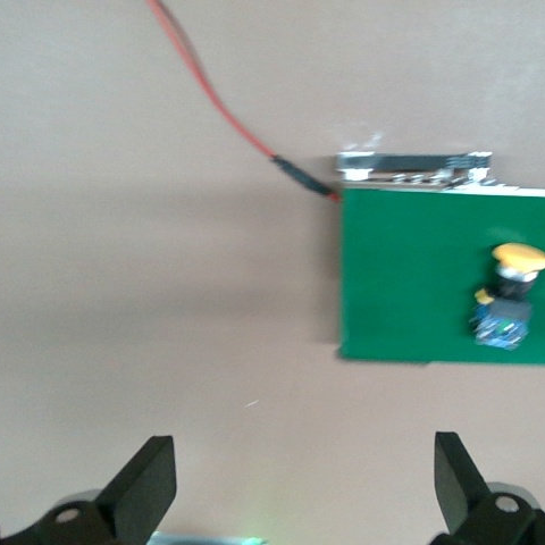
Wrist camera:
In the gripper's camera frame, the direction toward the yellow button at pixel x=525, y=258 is up.
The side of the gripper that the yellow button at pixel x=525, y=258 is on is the right.
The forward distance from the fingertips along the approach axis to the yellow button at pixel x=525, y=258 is 181 mm.
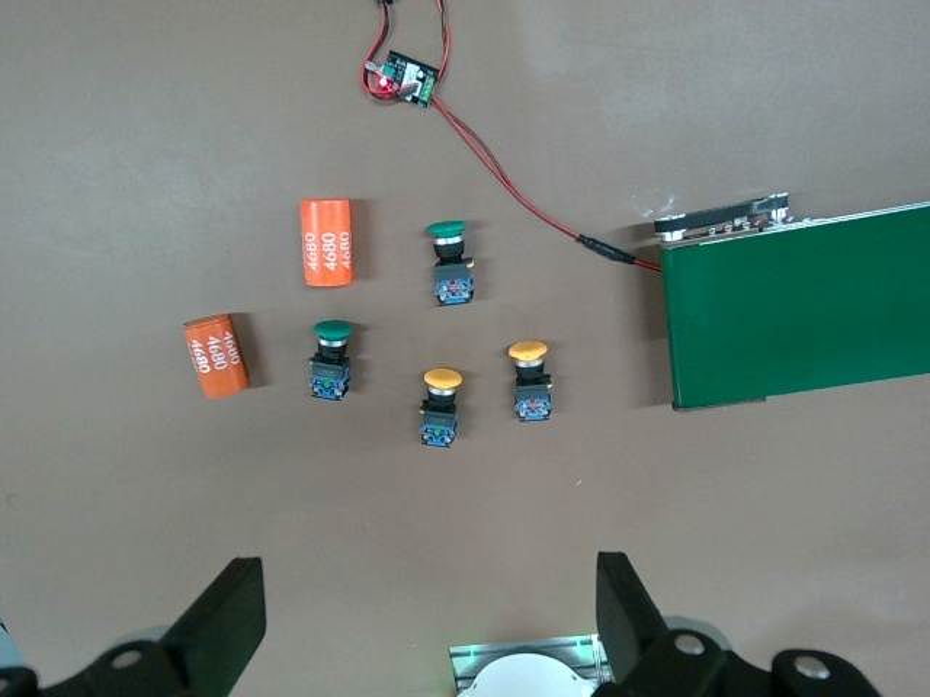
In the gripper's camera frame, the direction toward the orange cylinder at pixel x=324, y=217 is up.
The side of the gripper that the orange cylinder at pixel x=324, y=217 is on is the left.
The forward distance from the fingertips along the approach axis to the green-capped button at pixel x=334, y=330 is 412 mm.
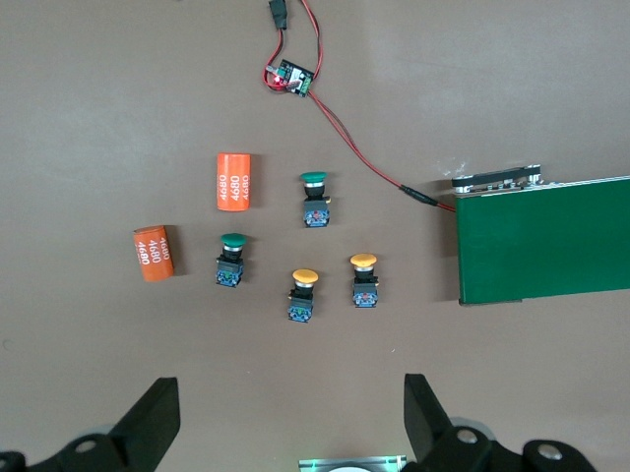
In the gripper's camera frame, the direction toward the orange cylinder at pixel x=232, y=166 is up.
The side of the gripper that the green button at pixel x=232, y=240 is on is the left.
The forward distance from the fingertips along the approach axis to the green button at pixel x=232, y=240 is 414 mm.
